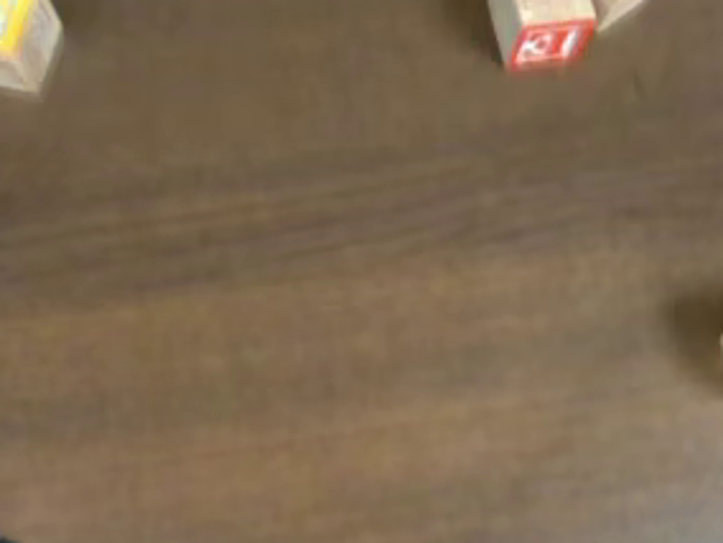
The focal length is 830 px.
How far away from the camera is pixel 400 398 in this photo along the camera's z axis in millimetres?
287

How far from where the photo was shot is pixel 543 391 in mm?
291

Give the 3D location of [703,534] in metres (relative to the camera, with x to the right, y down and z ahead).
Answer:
(0.120, 0.092, 0.279)

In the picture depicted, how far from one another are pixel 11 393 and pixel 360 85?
165 mm

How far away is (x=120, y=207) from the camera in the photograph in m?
0.301

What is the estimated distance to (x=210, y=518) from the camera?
273mm

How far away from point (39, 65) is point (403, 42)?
135 mm

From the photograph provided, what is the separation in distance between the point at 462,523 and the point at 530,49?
0.583 ft

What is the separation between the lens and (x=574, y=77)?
0.328m

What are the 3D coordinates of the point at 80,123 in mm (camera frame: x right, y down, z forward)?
(-101, -54, 310)

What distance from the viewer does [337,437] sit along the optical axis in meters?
0.282

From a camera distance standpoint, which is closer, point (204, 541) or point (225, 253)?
point (204, 541)

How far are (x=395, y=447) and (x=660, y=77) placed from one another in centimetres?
18.4

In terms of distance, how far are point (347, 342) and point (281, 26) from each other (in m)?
0.128

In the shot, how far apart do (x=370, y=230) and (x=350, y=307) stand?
0.030 meters

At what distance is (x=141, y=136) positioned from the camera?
30.9 centimetres

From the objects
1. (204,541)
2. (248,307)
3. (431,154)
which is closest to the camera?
(204,541)

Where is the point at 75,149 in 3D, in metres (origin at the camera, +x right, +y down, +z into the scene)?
(-0.102, -0.044, 0.307)

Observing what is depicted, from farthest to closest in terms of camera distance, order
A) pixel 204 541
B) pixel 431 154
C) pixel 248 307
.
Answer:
1. pixel 431 154
2. pixel 248 307
3. pixel 204 541

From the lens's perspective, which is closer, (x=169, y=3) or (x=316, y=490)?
(x=316, y=490)

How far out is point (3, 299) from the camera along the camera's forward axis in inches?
11.40

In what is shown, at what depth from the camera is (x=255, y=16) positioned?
0.327m

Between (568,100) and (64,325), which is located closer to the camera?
(64,325)
